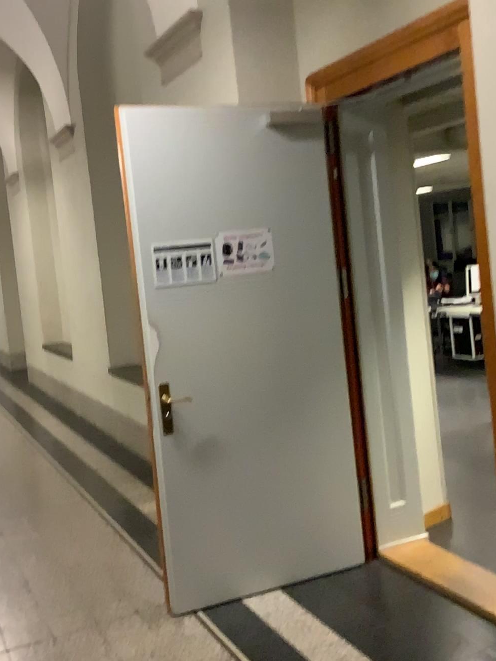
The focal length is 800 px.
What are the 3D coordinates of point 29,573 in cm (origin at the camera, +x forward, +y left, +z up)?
(437, 115, -128)

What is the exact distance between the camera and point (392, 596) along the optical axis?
3.62 m

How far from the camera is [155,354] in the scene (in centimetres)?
368

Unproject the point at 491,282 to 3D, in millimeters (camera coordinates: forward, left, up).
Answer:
(2611, -798, 156)

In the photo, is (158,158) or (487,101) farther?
(158,158)

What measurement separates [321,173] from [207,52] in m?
0.97

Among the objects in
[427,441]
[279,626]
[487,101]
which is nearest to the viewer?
[487,101]

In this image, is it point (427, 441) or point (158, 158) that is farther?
point (427, 441)

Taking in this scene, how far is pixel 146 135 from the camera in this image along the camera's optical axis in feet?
11.8

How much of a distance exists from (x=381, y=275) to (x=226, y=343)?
0.94 meters

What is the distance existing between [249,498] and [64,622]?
3.28ft

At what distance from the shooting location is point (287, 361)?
3.94 meters

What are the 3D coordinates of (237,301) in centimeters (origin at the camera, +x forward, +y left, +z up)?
(383, 5, 14)

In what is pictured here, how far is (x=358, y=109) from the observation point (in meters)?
4.11

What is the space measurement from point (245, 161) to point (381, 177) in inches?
35.8

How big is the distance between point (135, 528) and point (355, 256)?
209 centimetres

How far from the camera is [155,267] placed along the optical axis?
3.63m

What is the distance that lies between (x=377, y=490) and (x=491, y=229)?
2.04 m

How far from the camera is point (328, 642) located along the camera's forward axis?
330 cm

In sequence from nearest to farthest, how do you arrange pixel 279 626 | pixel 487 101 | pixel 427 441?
pixel 487 101 < pixel 279 626 < pixel 427 441

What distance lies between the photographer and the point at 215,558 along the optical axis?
152 inches

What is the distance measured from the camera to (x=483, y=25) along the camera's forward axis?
2.47 metres
